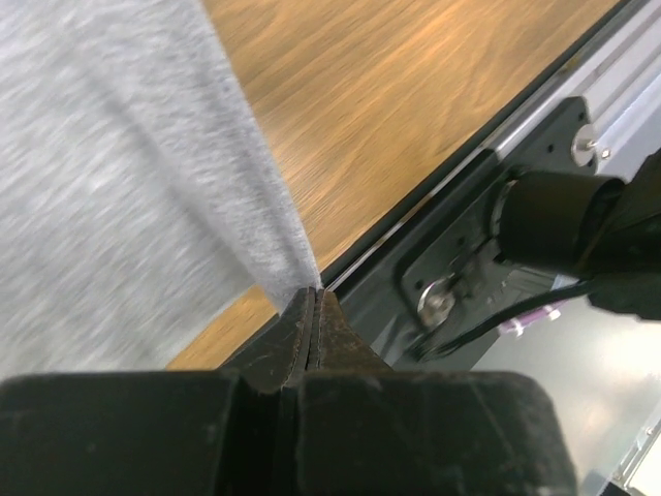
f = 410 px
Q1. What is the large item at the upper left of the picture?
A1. It is a piece of grey fabric.

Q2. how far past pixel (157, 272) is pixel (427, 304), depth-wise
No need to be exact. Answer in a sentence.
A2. Relative to the camera, pixel (427, 304) is deeper than pixel (157, 272) by 82 mm.

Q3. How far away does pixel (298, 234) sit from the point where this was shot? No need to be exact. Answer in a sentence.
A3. Looking through the camera, pixel (298, 234) is about 182 mm away.

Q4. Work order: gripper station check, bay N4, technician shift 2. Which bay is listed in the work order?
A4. The work order lists bay N4.

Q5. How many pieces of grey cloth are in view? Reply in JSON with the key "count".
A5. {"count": 1}

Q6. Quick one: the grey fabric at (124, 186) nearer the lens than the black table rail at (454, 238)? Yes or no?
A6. yes

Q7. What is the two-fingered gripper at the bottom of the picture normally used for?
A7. Grasping and holding objects

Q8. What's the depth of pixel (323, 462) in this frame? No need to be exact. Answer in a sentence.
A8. By my estimate, pixel (323, 462) is 29 mm from the camera.

